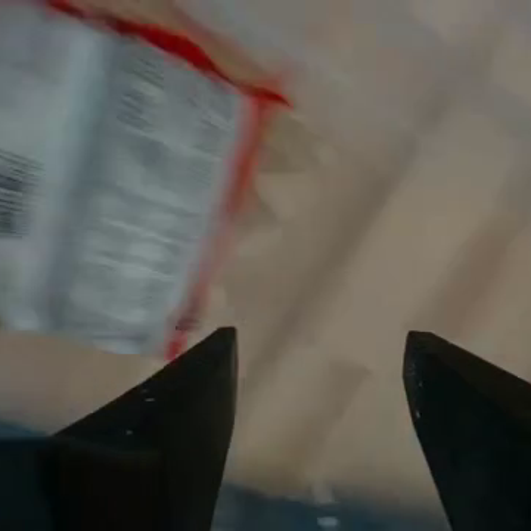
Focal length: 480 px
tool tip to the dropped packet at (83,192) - 0.144 m
